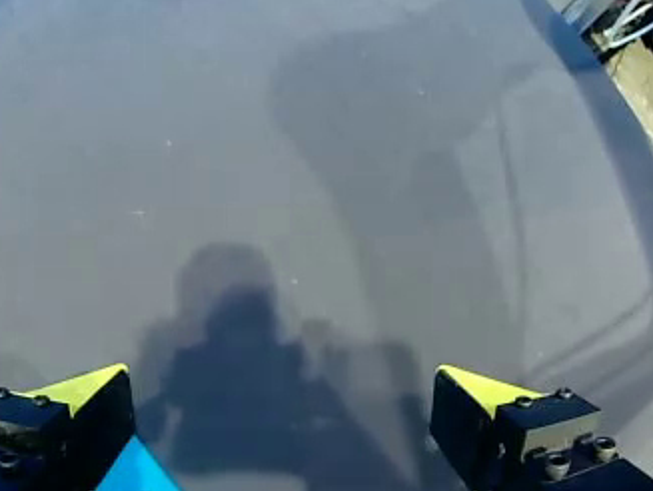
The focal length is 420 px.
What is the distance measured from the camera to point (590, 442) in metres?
0.07

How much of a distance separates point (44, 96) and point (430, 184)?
1.153 ft

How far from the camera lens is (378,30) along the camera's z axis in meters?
0.37

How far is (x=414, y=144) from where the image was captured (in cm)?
35.1

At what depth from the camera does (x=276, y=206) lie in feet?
1.05

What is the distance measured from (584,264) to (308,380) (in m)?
0.29

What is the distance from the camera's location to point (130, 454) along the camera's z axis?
0.24m

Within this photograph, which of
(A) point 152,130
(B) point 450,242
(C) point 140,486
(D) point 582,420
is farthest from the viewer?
(B) point 450,242

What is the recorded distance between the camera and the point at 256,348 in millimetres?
301

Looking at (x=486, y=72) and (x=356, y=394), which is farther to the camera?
(x=486, y=72)

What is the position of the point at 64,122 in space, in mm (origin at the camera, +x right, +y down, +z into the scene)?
(-223, -103, 300)

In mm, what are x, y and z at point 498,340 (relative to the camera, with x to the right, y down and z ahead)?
(148, 83, 336)

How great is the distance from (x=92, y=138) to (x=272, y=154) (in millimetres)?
153

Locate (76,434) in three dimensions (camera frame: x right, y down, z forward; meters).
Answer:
(-0.052, 0.042, 0.073)

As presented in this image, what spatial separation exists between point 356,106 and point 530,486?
12.94 inches

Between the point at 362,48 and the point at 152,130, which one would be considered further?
the point at 362,48

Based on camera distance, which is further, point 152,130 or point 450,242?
point 450,242

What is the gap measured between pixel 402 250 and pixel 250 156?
0.14 meters

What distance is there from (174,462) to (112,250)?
170mm

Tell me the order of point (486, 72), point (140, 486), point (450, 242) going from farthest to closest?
point (486, 72) > point (450, 242) > point (140, 486)

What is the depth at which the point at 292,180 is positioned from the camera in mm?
327

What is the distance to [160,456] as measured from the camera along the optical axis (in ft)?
0.90

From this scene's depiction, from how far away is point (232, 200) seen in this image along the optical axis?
316 mm
